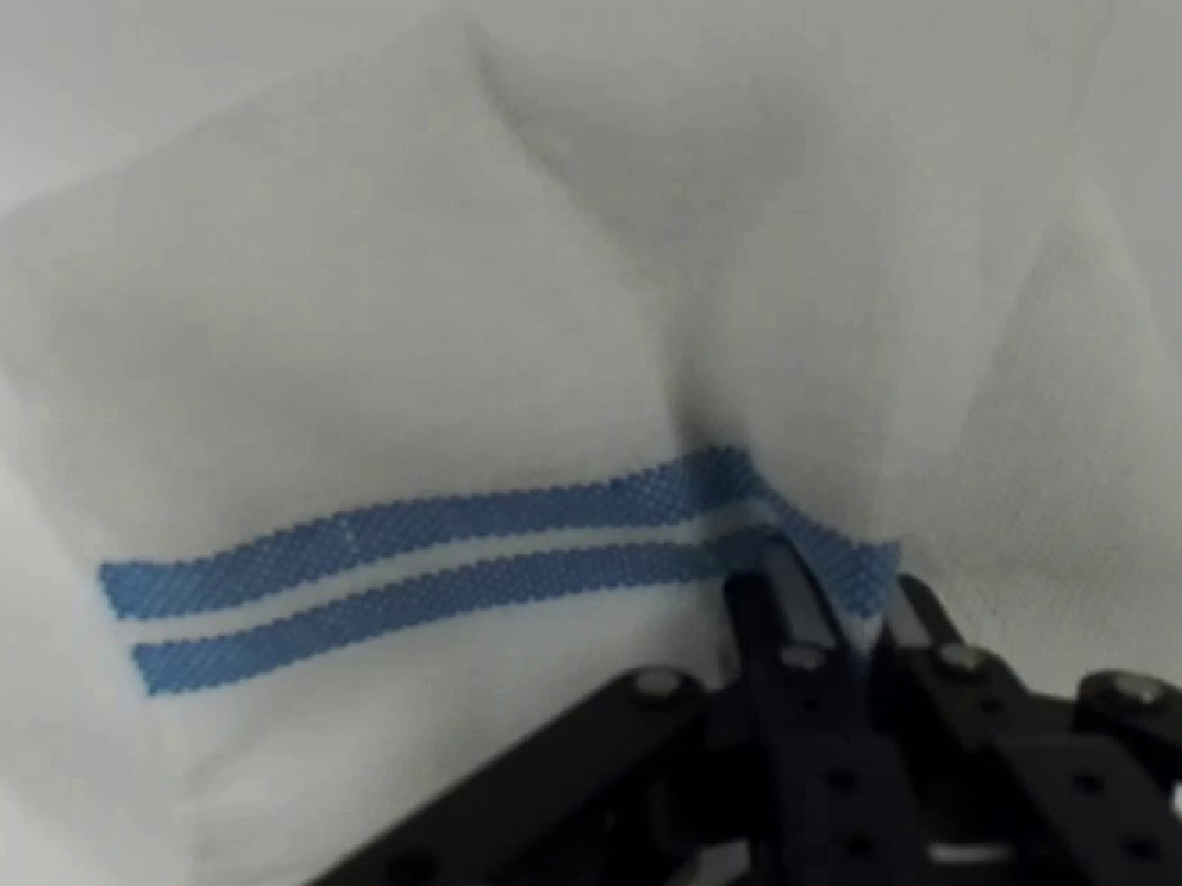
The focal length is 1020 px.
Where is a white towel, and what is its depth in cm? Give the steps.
Location: (624, 286)
Edges: (81, 574), (1133, 279)
Span in the image = √((1133 - 81)² + (574 - 279)²) = 1093 px
Actual span ≈ 18.8 cm
Depth = focal length · actual span / span in the image = 1020 · 18.8 / 1093 = 17.5 cm
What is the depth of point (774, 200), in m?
0.163
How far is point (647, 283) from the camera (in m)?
0.169
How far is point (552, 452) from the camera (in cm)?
17.3
